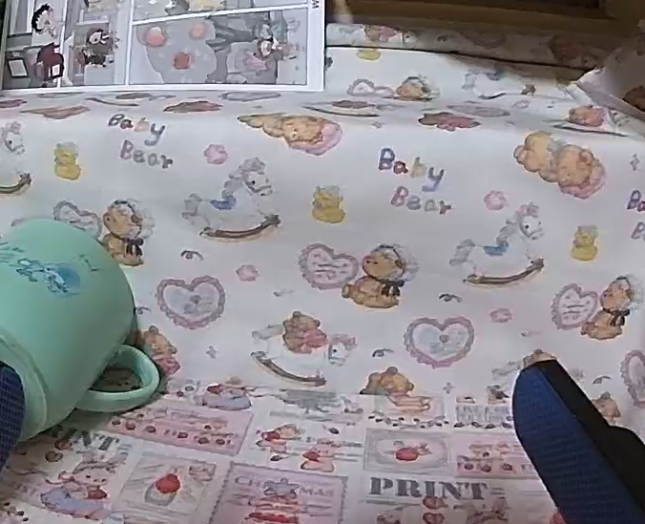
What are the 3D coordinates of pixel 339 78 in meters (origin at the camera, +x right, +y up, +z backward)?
(0.011, 0.114, -0.355)

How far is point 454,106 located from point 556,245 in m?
0.10

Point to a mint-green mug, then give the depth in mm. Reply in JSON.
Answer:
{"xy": [33, 314], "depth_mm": 233}

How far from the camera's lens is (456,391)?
1.045 feet

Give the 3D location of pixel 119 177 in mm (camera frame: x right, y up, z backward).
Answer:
(-100, 41, -275)

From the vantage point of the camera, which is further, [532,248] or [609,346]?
[609,346]

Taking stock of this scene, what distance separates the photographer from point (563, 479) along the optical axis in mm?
91

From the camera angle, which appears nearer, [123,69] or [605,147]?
[605,147]

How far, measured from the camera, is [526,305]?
0.949 ft

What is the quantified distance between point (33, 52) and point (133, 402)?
0.24 metres

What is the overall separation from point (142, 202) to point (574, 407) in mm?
236

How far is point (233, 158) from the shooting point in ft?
0.88

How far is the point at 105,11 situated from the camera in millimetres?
344

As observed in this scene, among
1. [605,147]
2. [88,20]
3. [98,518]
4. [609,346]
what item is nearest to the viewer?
[98,518]

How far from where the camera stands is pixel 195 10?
0.34 metres

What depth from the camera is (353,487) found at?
0.825 feet

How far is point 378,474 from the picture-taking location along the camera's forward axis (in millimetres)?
260

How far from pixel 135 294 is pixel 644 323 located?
276 millimetres
